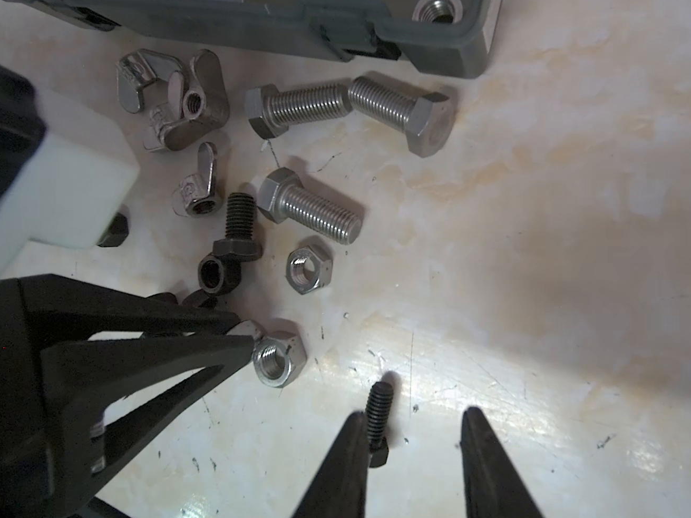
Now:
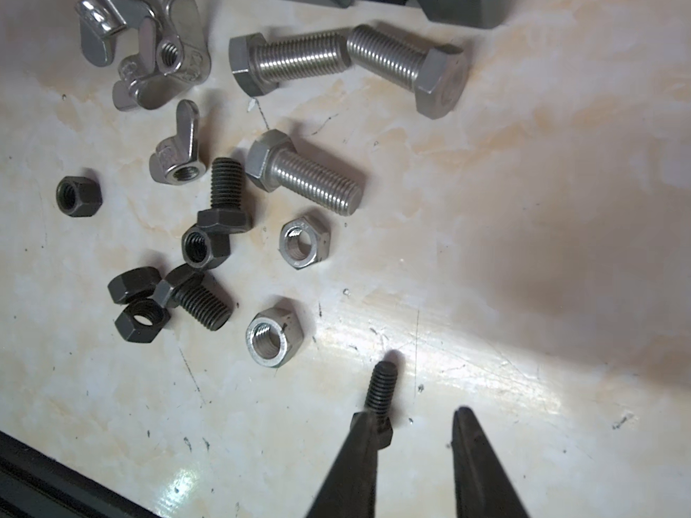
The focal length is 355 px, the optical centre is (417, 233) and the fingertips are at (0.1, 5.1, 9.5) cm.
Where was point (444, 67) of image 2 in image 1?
[430, 113]
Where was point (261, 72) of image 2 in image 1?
[273, 117]
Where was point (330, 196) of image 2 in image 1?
[332, 226]
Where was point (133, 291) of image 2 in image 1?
[151, 316]
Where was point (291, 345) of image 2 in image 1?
[295, 366]
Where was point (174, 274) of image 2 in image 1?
[189, 299]
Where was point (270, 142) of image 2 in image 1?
[279, 179]
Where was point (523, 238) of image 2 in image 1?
[507, 264]
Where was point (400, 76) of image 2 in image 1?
[394, 120]
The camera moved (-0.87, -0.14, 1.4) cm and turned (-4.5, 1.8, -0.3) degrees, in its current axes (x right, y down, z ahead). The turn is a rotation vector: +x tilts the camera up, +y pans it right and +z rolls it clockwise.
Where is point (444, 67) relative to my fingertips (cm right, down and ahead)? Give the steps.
In image 1: (430, 113)
Lens distortion: small
With the camera's turn undone = (430, 113) rotated by (4.5, -1.8, 0.3) degrees = (420, 81)
Disparity in x = 420 - 444 = -24 px
Pixels from centre = 420 - 417 = 3 px
Depth = (focal length * move right - pixels from centre * move ahead) / disparity = (355 * (-0.87) - 3 * 1.4) / (-24) = (-308.85 - 4.2) / (-24) = -313.05 / (-24) = 13.0 cm
Right of the camera ≈ 1.0 cm
Down from the camera ≈ -5.7 cm
Offset = (right, down, depth) - fingertips = (1.0, -5.7, 13.0) - (0.1, 5.1, 9.5) = (0.9, -10.8, 3.5) cm
Is that point where the fingertips would close? no
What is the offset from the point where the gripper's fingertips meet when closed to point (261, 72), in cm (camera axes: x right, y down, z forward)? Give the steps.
In image 1: (273, 117)
Lens distortion: small, but non-square pixels can throw off triangulation
Depth by eye ≈ 16.2 cm
Right of the camera ≈ -7.1 cm
Down from the camera ≈ -6.9 cm
Offset = (right, down, depth) - fingertips = (-7.1, -6.9, 16.2) - (0.1, 5.1, 9.5) = (-7.2, -12.0, 6.7) cm
Is that point where the fingertips would close? no
